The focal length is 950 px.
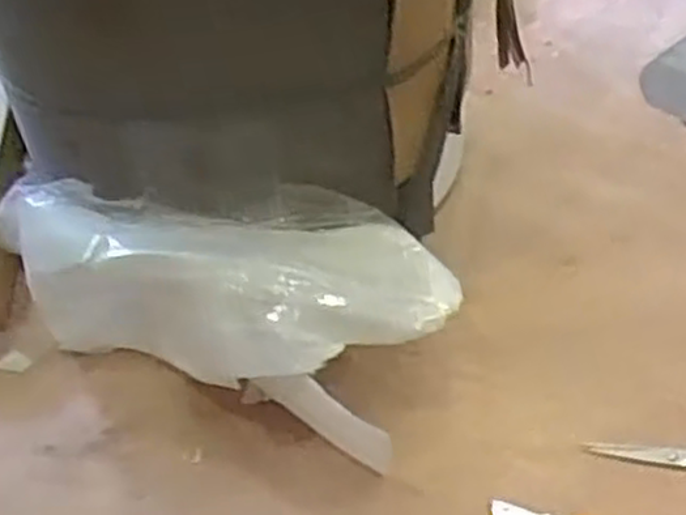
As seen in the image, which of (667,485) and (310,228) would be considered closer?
(667,485)

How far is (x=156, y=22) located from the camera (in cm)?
59.8

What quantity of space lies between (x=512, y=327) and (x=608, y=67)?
1.144 feet

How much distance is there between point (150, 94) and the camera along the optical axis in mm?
638

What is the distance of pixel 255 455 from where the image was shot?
0.657 meters

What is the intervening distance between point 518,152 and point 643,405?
10.59 inches

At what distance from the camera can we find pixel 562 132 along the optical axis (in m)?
0.855

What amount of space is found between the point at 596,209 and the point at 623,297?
0.316ft

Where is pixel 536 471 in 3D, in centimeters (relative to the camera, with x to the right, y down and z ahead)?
(13.0, 14.3, 62.9)

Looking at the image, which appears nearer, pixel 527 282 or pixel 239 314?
pixel 239 314

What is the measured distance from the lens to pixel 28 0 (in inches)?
24.02

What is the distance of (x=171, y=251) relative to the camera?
2.067 feet

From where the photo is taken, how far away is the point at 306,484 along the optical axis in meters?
0.636

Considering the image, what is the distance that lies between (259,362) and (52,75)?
243 millimetres

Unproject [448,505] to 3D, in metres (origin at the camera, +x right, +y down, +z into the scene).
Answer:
(0.069, 0.162, 0.617)

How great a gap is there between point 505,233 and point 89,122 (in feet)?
1.107

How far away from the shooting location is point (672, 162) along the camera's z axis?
2.737 feet

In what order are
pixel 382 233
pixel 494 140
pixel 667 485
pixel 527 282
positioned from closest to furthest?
pixel 667 485, pixel 382 233, pixel 527 282, pixel 494 140

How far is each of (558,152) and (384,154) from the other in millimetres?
237

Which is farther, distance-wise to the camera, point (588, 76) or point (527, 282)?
point (588, 76)

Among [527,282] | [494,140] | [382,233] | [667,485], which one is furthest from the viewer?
[494,140]

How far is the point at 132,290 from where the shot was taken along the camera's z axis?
0.634 metres

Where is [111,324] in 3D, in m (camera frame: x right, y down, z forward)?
(-0.159, 0.046, 0.660)
